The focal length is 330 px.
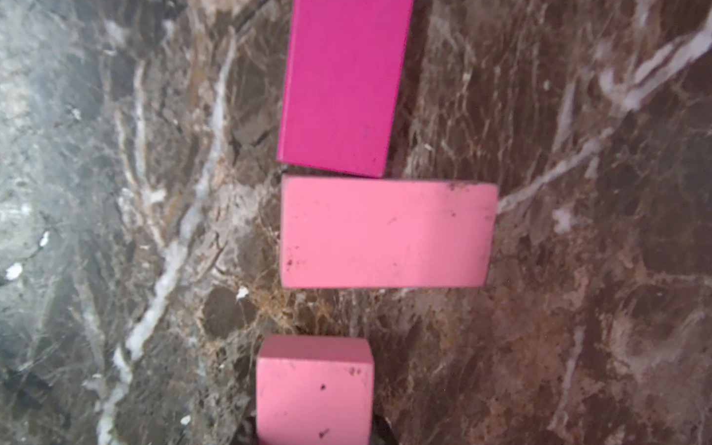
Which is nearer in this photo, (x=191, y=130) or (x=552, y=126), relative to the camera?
(x=191, y=130)

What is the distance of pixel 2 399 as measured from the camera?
85mm

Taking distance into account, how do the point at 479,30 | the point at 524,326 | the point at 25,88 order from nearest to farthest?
the point at 25,88
the point at 479,30
the point at 524,326

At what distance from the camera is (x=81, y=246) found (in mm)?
85

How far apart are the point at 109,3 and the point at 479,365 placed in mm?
156

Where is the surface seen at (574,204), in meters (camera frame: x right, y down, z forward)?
(0.073, -0.005, 0.127)

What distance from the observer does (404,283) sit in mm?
99

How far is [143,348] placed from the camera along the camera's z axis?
9.4cm

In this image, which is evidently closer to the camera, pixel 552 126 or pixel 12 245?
pixel 12 245

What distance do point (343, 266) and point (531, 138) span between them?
7.4cm

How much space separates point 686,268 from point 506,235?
0.256 ft

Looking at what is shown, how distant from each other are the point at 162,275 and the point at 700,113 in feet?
0.607

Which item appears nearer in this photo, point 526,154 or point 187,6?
point 187,6

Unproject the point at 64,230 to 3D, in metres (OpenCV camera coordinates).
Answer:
(-0.083, 0.002, 0.083)

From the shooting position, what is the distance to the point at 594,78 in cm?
12.1

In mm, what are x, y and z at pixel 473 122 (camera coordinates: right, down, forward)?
(35, -29, 112)

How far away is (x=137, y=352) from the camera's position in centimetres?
9.4

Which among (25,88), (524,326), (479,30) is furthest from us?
(524,326)

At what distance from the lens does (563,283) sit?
13.2 centimetres

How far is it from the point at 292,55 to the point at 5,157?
0.081 meters

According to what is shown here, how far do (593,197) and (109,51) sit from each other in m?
0.156

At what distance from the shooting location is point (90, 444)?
0.094 m

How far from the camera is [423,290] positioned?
0.117 meters
